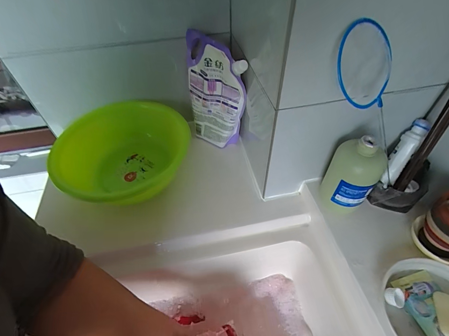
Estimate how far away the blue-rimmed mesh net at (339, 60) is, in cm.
29.1
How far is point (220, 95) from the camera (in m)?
0.527
